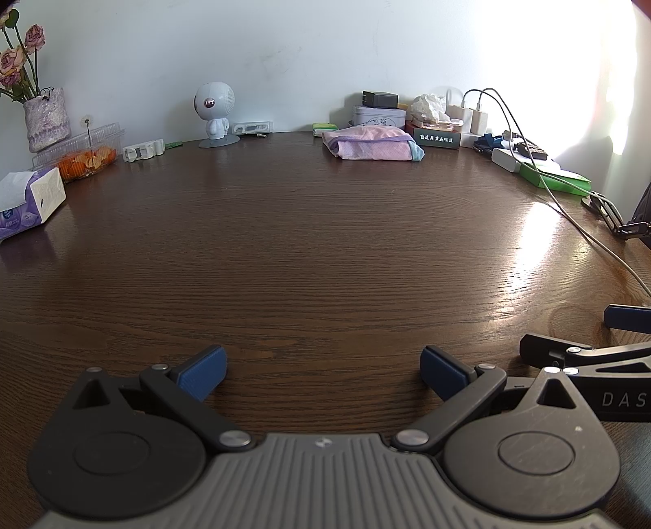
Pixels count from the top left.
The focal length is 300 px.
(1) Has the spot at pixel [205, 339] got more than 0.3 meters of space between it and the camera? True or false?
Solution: False
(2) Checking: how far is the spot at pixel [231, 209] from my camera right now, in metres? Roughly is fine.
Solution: 0.30 meters
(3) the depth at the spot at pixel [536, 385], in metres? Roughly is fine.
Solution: 0.07 meters
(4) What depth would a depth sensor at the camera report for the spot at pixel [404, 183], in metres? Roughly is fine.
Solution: 0.36 meters
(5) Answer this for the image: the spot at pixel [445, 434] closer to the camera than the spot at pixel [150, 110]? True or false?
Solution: True
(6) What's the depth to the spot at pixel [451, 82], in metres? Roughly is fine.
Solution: 0.55 meters
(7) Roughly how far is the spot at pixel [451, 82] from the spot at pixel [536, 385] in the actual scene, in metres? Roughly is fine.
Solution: 0.71 meters
